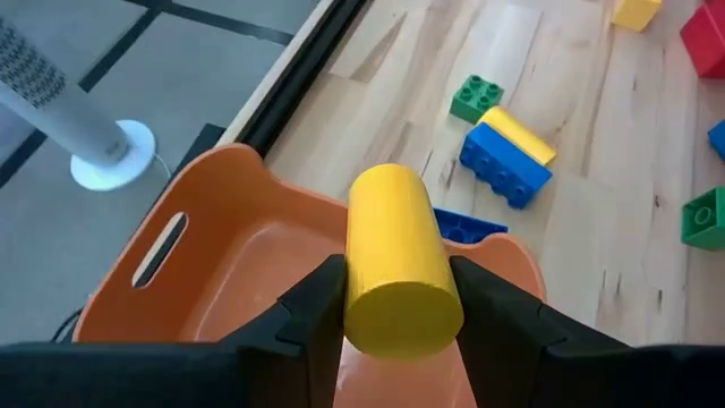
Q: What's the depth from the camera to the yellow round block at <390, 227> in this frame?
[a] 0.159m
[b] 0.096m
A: b
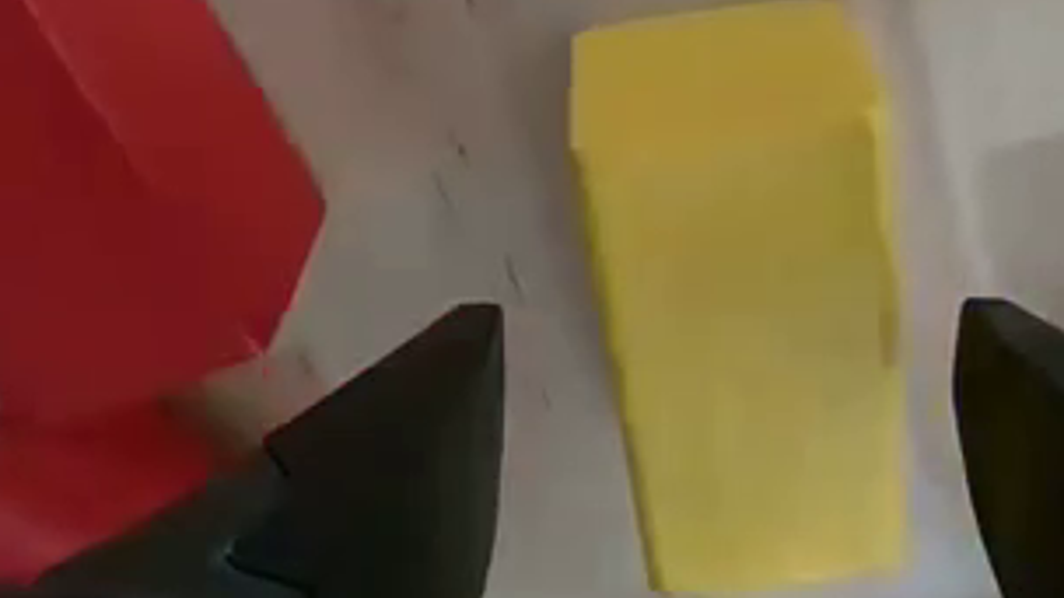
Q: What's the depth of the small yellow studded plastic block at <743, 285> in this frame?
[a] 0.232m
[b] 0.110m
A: b
